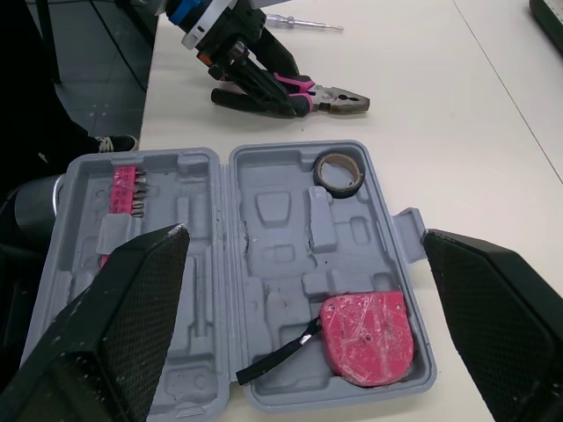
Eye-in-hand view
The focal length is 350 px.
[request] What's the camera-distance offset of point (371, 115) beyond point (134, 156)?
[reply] 5.8 cm
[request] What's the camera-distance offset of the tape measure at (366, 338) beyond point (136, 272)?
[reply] 14.7 cm
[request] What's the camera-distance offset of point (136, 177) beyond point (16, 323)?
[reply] 5.1 cm
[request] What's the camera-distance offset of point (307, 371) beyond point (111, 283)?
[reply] 15.1 cm
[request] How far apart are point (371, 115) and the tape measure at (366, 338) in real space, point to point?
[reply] 21.3 cm
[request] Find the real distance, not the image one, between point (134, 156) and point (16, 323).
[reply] 14.1 cm
